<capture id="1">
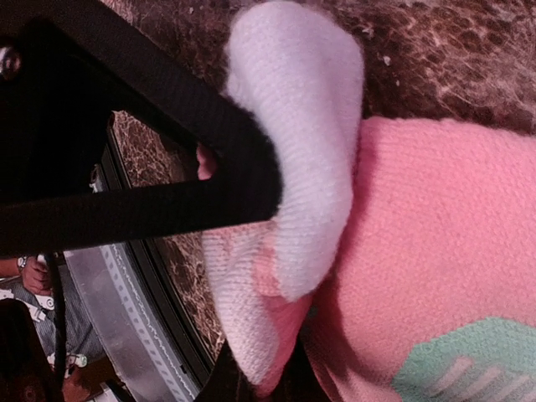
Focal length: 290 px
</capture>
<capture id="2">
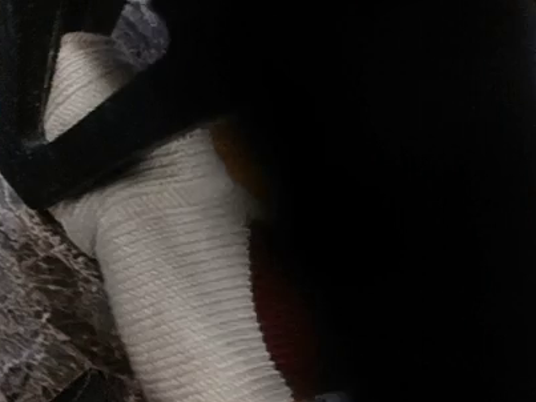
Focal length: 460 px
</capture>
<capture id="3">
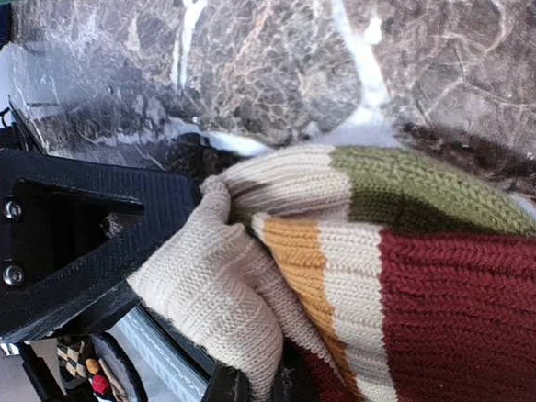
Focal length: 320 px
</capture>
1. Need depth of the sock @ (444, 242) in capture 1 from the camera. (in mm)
48 millimetres
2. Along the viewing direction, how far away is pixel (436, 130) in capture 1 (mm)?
46 millimetres
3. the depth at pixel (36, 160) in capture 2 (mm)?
80 millimetres
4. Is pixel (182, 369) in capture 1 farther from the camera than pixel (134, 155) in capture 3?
Yes
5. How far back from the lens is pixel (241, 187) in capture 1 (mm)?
59 millimetres
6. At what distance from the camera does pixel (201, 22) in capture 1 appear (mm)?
94 millimetres
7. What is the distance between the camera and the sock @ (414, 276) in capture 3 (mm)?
55 millimetres
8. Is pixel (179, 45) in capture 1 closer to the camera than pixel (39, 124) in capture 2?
No
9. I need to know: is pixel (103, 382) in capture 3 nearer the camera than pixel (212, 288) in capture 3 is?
No
